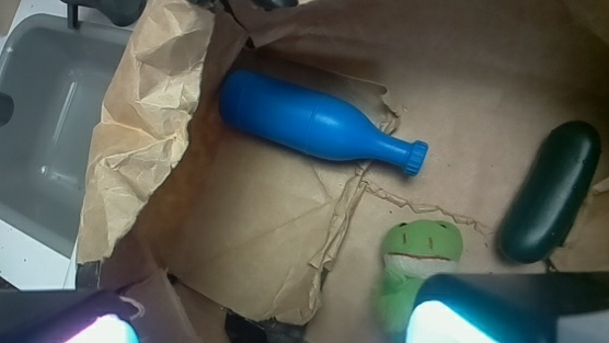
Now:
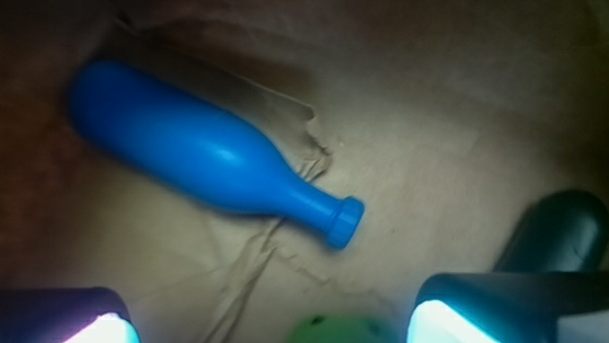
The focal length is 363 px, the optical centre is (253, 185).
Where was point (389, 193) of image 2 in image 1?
[443, 139]
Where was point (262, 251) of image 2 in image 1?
[358, 187]
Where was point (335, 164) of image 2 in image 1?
[402, 124]
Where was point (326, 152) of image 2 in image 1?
[396, 115]
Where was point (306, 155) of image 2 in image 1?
[382, 119]
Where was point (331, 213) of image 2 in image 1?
[406, 152]
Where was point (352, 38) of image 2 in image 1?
[407, 36]
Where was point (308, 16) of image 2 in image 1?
[375, 24]
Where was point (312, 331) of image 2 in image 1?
[401, 228]
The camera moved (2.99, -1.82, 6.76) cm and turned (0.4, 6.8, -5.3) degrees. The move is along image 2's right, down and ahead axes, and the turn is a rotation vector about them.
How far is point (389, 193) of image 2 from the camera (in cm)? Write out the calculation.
In image 1: (443, 139)
Lens distortion: small
Without the rotation = (443, 139) rotated by (-0.4, -6.8, 5.3) degrees = (394, 159)
Shift in y = 159 − 193 = -34 px
Pixels from centre = 159 − 185 = -26 px
Depth = (focal length × move down − pixels from centre × move ahead) ÷ shift = (363 × (-1.82) − (-26) × 6.76) ÷ (-34) = (-660.66 − (-175.76)) ÷ (-34) = -484.9 ÷ (-34) = 14.3 cm
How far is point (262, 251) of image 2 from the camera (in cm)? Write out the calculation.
In image 1: (358, 187)
Lens distortion: small
Without the rotation = (358, 187) rotated by (-0.4, -6.8, 5.3) degrees = (312, 197)
Shift in y = 197 − 251 = -54 px
Pixels from centre = 197 − 185 = 12 px
Depth = (focal length × move down − pixels from centre × move ahead) ÷ shift = (363 × (-1.82) − 12 × 6.76) ÷ (-54) = (-660.66 − 81.12) ÷ (-54) = -741.78 ÷ (-54) = 13.7 cm
